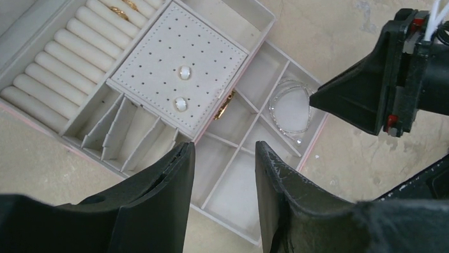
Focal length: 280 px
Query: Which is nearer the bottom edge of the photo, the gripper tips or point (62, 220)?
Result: Point (62, 220) is closer to the bottom edge than the gripper tips.
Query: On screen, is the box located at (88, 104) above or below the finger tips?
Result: The box located at (88, 104) appears above the finger tips in the camera image.
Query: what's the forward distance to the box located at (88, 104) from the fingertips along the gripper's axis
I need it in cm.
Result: 8.4 centimetres from the fingertips.
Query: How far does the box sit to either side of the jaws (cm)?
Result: Roughly 12.8 centimetres left.
